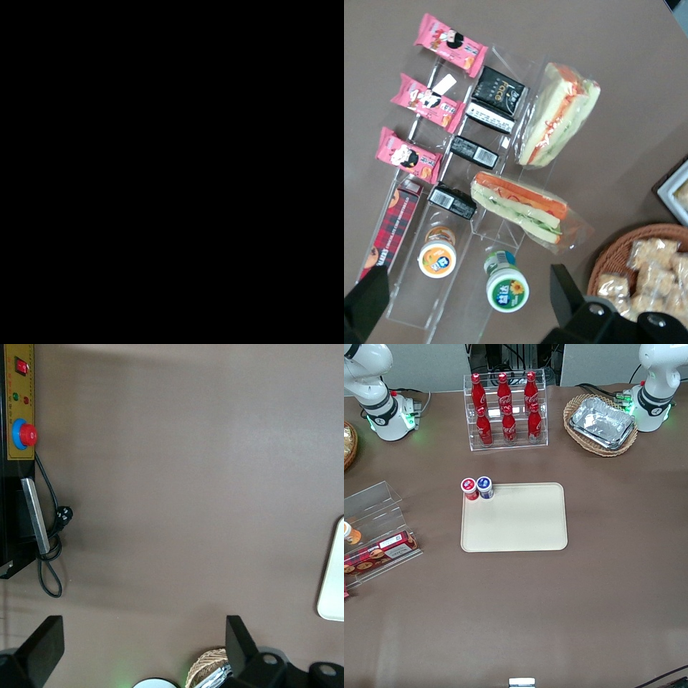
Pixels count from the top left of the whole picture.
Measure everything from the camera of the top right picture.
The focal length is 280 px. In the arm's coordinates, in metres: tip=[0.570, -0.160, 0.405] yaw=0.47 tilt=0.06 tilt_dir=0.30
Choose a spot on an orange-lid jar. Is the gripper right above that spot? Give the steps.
Orange-lid jar: at (436, 258)
Spot straight below the gripper: (472, 185)
Offset right in the picture ≈ -0.056 m
Offset up in the picture ≈ -0.107 m
Picture right, in the arm's axes = (cos(yaw), sin(yaw)) = (cos(0.47), sin(0.47)) = (0.892, 0.453)
Picture up, in the arm's axes = (-sin(yaw), cos(yaw)) = (-0.453, 0.892)
Move = offset right × picture right + offset up × picture up = -0.056 × (0.892, 0.453) + (-0.107) × (-0.453, 0.892) = (-0.001, -0.121) m
Goal = tip + move = (0.570, -0.160) + (-0.001, -0.121) = (0.569, -0.281) m
Distance to move = √((-0.001)² + (-0.121)²) = 0.121 m
Lined up (within 0.02 m)? 0.121 ≥ 0.02, so no
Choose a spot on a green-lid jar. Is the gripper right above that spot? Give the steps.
Green-lid jar: at (507, 287)
Spot straight below the gripper: (472, 185)
Offset right in the picture ≈ 0.042 m
Offset up in the picture ≈ -0.123 m
Picture right, in the arm's axes = (cos(yaw), sin(yaw)) = (cos(0.47), sin(0.47)) = (0.892, 0.453)
Picture up, in the arm's axes = (-sin(yaw), cos(yaw)) = (-0.453, 0.892)
Move = offset right × picture right + offset up × picture up = 0.042 × (0.892, 0.453) + (-0.123) × (-0.453, 0.892) = (0.093, -0.091) m
Goal = tip + move = (0.570, -0.160) + (0.093, -0.091) = (0.663, -0.251) m
Distance to move = √(0.093² + (-0.091)²) = 0.130 m
Lined up (within 0.02 m)? 0.130 ≥ 0.02, so no
